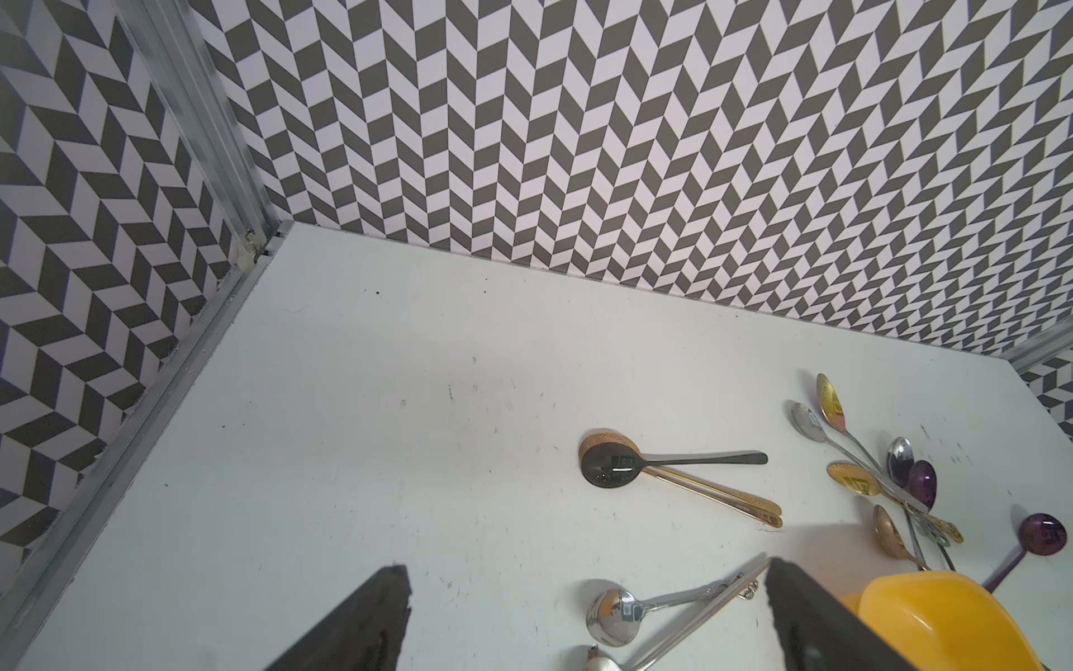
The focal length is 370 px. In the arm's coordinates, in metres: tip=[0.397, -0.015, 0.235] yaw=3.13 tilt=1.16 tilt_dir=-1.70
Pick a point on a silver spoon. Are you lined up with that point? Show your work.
Silver spoon: pixel (616, 613)
Spot straight below the gripper: (485, 637)
Offset right in the picture ≈ 0.095 m
Offset up in the picture ≈ 0.014 m
Picture right, in the arm's axes = (cos(yaw), sin(yaw)) = (cos(3.13), sin(3.13)) = (-1.000, 0.012)
Picture up, in the arm's axes = (-sin(yaw), cos(yaw)) = (-0.012, -1.000)
Move = offset right × picture right + offset up × picture up = 0.095 × (-1.000, 0.012) + 0.014 × (-0.012, -1.000) = (-0.095, -0.013) m
Target = tip + move = (0.397, -0.015) + (-0.095, -0.013) = (0.302, -0.028) m
Length of the move = √((-0.095)² + (-0.013)²) = 0.096 m
Lined up (within 0.02 m)? 0.096 ≥ 0.02, so no
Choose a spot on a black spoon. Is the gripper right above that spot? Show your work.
Black spoon: pixel (612, 459)
Spot straight below the gripper: (485, 637)
Offset right in the picture ≈ 0.102 m
Offset up in the picture ≈ 0.129 m
Picture right, in the arm's axes = (cos(yaw), sin(yaw)) = (cos(3.13), sin(3.13)) = (-1.000, 0.012)
Picture up, in the arm's axes = (-sin(yaw), cos(yaw)) = (-0.012, -1.000)
Move = offset right × picture right + offset up × picture up = 0.102 × (-1.000, 0.012) + 0.129 × (-0.012, -1.000) = (-0.104, -0.128) m
Target = tip + move = (0.397, -0.015) + (-0.104, -0.128) = (0.293, -0.143) m
Length of the move = √((-0.104)² + (-0.128)²) = 0.165 m
Lined up (within 0.02 m)? 0.165 ≥ 0.02, so no
